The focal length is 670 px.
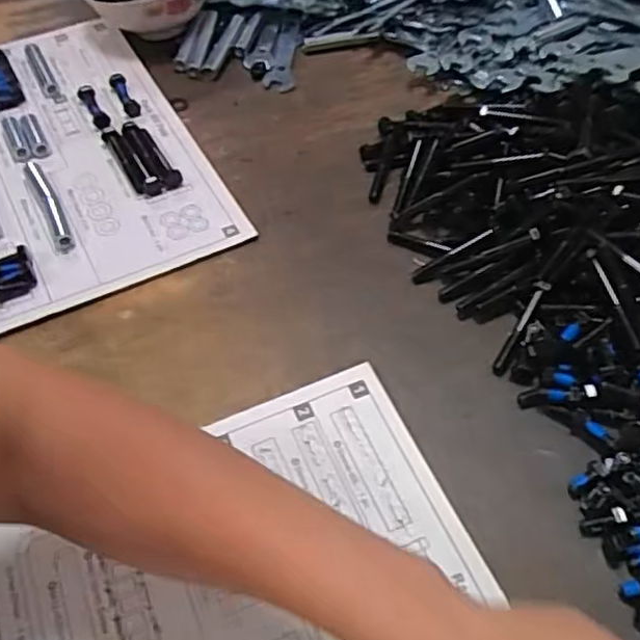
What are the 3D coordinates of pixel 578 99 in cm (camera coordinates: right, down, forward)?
(23.4, -20.0, 59.9)

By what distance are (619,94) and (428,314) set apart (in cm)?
27.5

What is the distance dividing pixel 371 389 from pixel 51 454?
0.787 feet

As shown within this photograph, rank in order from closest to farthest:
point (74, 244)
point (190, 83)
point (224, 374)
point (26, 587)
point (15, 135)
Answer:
1. point (26, 587)
2. point (224, 374)
3. point (74, 244)
4. point (15, 135)
5. point (190, 83)

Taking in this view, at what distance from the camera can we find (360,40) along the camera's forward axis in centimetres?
75.3

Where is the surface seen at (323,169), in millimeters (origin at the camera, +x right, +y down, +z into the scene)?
(4, -142, 630)

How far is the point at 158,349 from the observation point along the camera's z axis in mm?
504

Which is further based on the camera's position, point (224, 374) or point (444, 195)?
point (444, 195)

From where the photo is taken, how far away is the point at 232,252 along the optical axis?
1.849 ft

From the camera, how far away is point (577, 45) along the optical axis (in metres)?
0.695

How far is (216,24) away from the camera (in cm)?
74.1

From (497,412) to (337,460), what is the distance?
0.398ft

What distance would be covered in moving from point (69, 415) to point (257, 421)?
0.572ft

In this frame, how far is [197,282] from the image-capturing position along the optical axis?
21.39 inches

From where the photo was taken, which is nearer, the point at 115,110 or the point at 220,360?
the point at 220,360

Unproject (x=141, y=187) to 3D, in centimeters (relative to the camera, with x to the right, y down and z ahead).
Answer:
(-15.8, -11.8, 59.6)

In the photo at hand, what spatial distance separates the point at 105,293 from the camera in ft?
1.770

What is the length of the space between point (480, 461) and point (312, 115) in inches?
15.37

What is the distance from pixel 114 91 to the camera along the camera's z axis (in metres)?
0.681

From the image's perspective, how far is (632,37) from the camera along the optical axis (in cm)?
70.0

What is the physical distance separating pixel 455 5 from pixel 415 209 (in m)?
0.313

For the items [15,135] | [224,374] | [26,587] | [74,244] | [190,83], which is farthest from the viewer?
[190,83]

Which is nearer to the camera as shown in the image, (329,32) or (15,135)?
(15,135)
